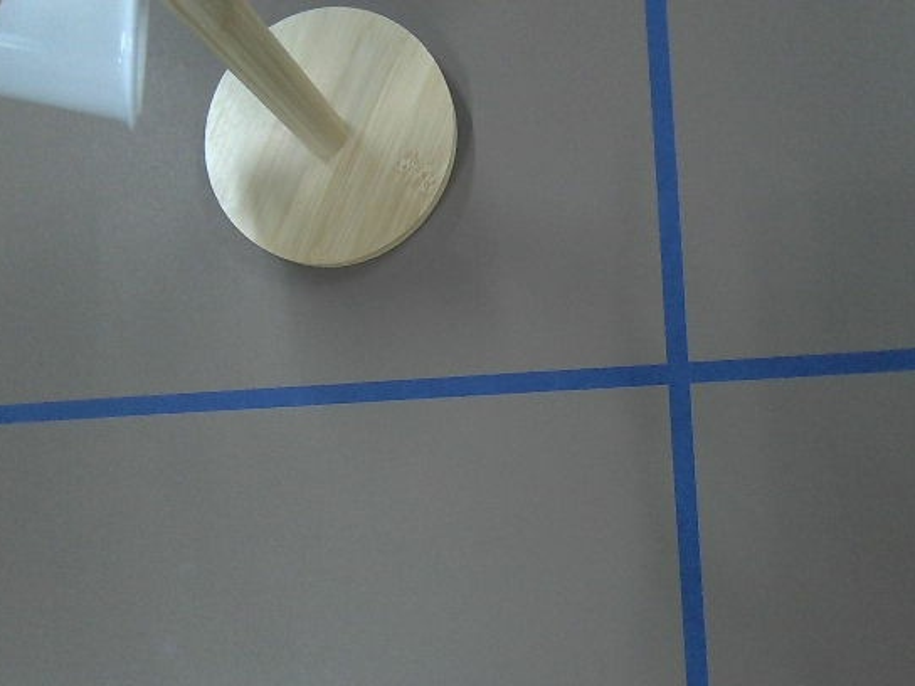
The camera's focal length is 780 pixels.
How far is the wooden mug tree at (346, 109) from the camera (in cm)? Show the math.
True size ≈ 12.3 cm
Edges: (206, 145), (446, 85)
Apparent size = sqrt((446 - 206)^2 + (145 - 85)^2) = 247 px
Depth = focal length * true size / apparent size = 780 * 12.3 / 247 = 38.8 cm
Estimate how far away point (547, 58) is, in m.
0.382
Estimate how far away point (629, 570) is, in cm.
36.9
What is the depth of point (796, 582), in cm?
35.9
